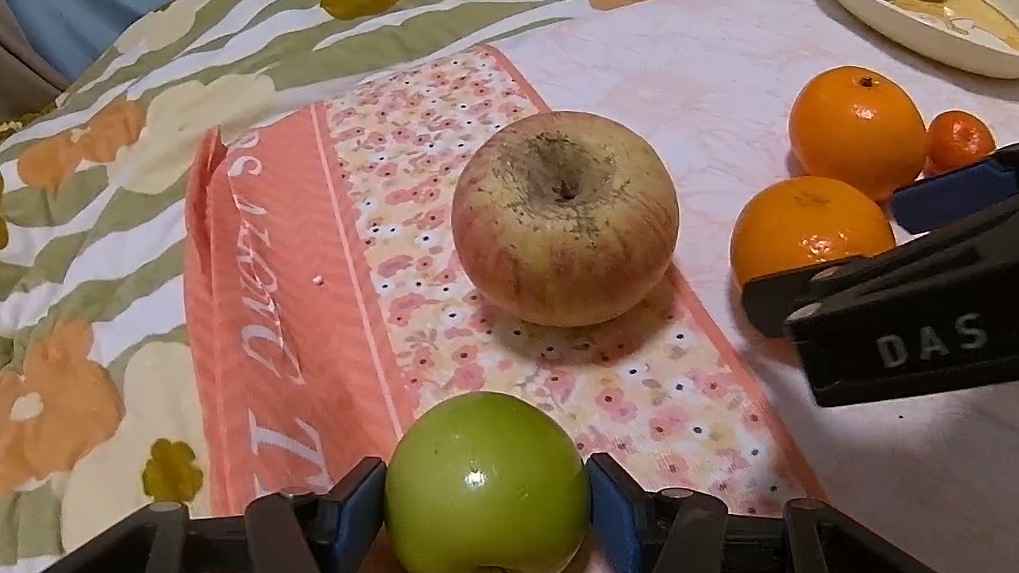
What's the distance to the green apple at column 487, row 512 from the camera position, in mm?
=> 124 mm
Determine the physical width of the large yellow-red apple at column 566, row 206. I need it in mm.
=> 68 mm
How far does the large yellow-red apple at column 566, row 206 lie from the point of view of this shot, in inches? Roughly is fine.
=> 7 in
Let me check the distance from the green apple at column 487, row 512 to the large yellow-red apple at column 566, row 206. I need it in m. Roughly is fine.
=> 0.09 m
